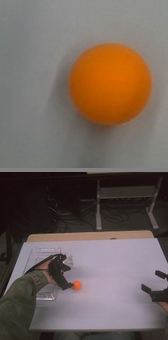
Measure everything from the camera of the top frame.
(1) depth from camera for the ball at pixel (x=110, y=83)
Answer in cm. Just the number.
Solution: 15.2
(2) What is the depth value of the point at (x=90, y=56)? Answer in cm. Just the number.
Solution: 15.8
(3) Does the point at (x=9, y=119) fall at a range of less than 36 cm from the camera? Yes or no?
Solution: Yes.
(4) Does the camera see the point at (x=141, y=161) at a greater distance than the point at (x=114, y=56)? Yes or no?
Solution: Yes.
(5) Range to the point at (x=167, y=122)? Answer in cm. Just the number.
Solution: 18.5
(6) Please report the distance between the lens and the point at (x=159, y=17). Answer in cm. Just the number.
Solution: 19.0
(7) Work out how far the point at (x=162, y=164) is from the camera's viewpoint. Answer in cm. Just the number.
Solution: 18.2
